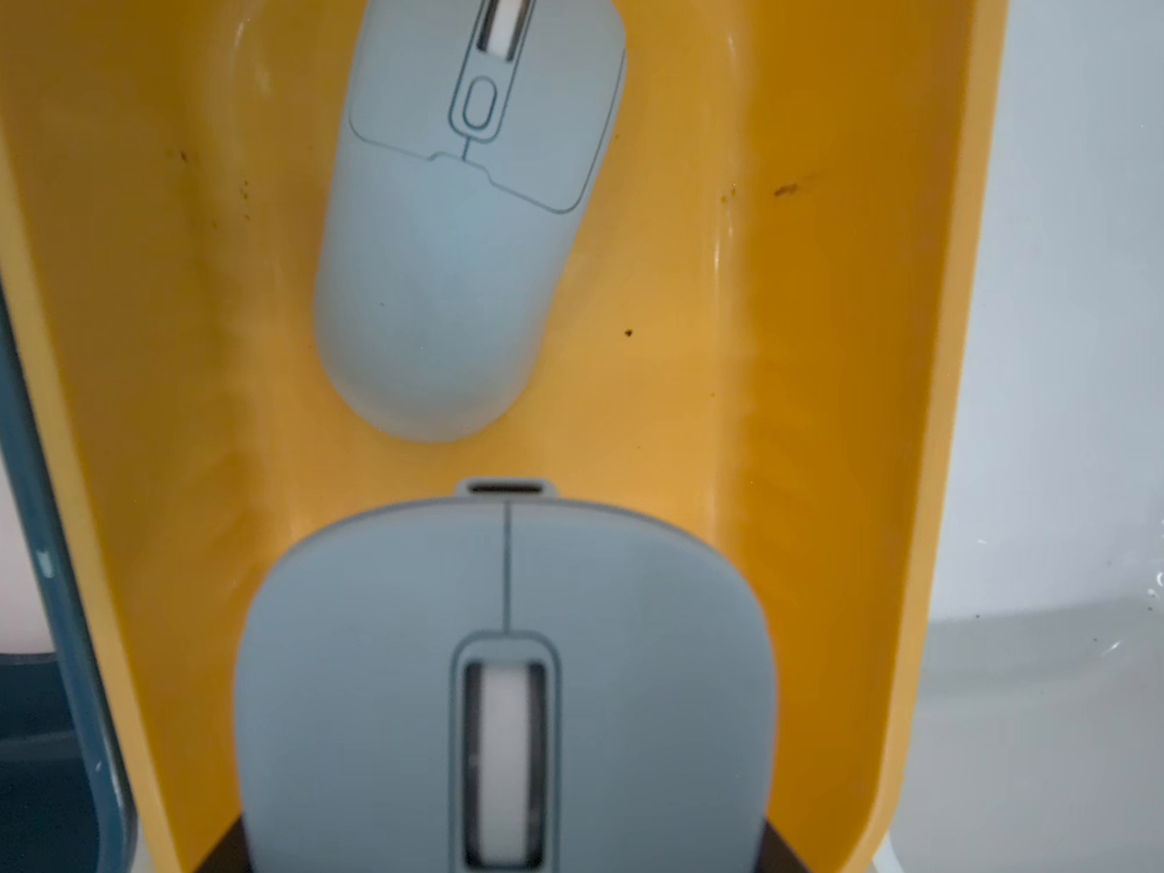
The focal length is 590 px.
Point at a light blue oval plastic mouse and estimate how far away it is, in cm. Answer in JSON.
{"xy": [491, 55], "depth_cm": 11.5}
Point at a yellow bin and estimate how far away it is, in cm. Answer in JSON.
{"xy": [735, 400], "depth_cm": 16.7}
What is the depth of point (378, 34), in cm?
11.5
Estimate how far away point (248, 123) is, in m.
0.144
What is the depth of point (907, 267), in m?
0.108
